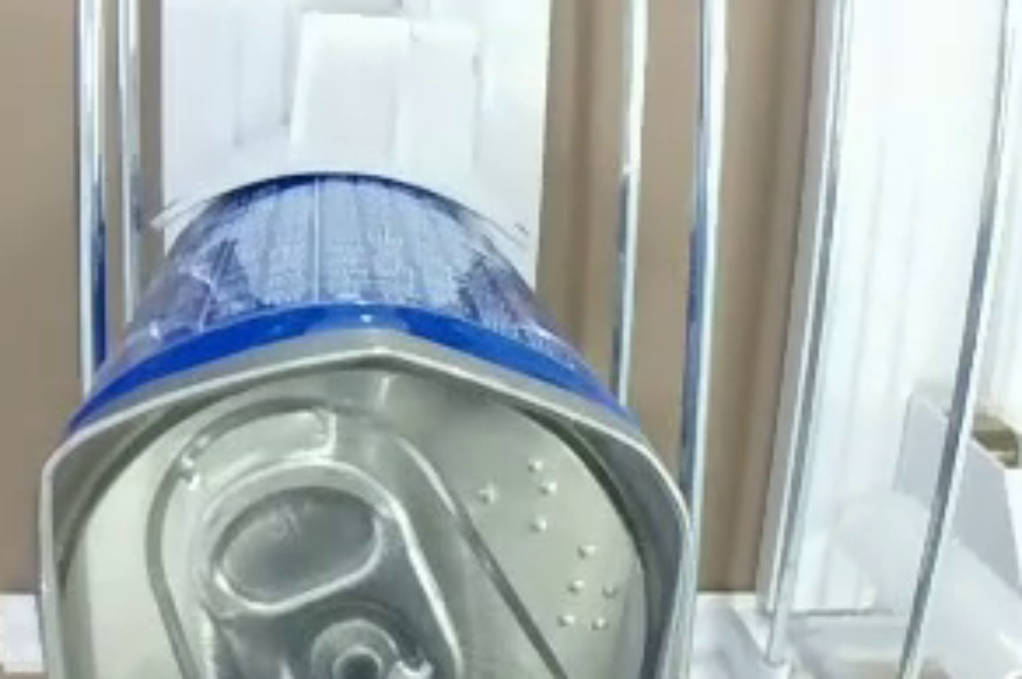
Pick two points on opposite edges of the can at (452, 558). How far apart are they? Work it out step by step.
Real size ~ 4.6 cm
Edge pixels: (43, 558), (691, 558)
Size in the image = 691 - 43 = 648 px
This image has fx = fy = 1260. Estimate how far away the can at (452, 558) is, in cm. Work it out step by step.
Distance from the camera = focal length * real size / size in the image = 1260 * 4.6 / 648 = 8.9 cm
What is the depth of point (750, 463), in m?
0.238
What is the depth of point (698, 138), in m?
0.213
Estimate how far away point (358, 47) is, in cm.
19.8
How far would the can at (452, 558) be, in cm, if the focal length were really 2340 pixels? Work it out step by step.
Distance from the camera = focal length * real size / size in the image = 2340 * 4.6 / 648 = 16.6 cm
